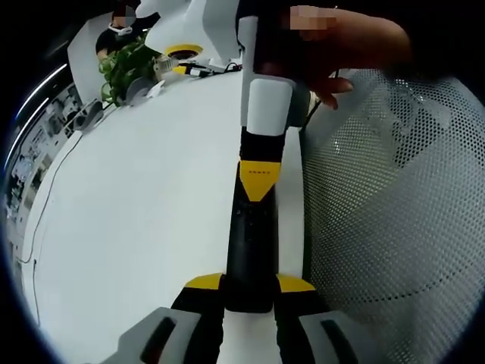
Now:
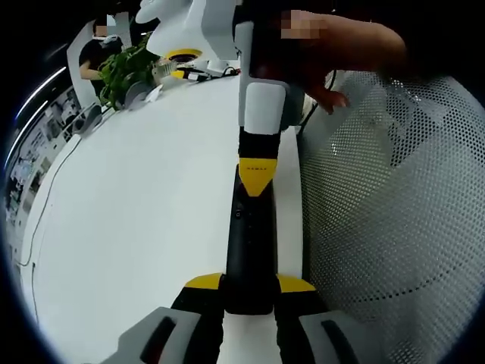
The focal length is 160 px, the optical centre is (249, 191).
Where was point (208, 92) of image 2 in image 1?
[209, 88]
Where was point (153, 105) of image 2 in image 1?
[155, 100]
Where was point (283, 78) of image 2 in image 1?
[288, 75]
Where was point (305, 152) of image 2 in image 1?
[308, 150]
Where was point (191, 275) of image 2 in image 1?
[191, 276]
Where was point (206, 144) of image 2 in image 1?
[207, 141]
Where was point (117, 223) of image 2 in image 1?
[118, 220]
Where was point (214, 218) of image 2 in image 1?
[214, 216]
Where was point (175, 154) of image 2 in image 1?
[176, 151]
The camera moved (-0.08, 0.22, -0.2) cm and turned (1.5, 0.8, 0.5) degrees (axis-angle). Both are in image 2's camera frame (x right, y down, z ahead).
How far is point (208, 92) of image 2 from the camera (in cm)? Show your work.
In image 1: (209, 88)
Lens distortion: too large to triangulate
Depth by eye ≈ 35.4 cm
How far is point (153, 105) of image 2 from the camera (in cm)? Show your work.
In image 1: (155, 100)
Lens distortion: too large to triangulate
Depth by eye ≈ 35.3 cm
